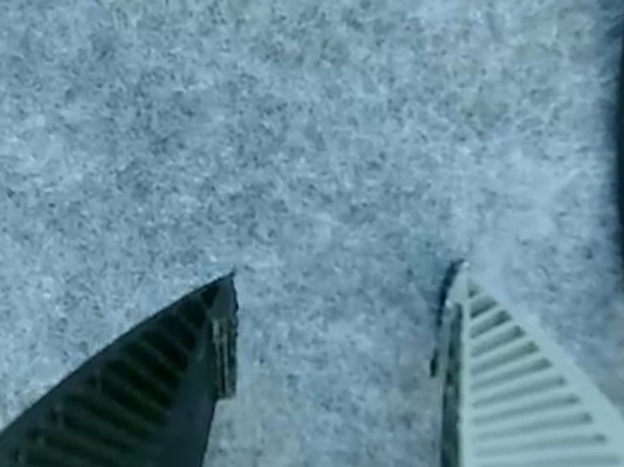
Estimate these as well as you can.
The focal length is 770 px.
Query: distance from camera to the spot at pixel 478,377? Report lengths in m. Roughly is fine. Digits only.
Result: 0.11
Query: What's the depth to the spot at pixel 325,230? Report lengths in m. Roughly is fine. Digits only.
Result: 0.14
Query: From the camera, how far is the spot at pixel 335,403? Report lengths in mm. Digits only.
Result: 152
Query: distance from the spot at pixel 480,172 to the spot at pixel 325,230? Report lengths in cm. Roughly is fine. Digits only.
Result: 3
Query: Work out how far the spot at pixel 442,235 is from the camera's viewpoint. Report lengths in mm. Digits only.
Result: 140
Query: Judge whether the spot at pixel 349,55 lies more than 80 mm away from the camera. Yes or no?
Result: Yes
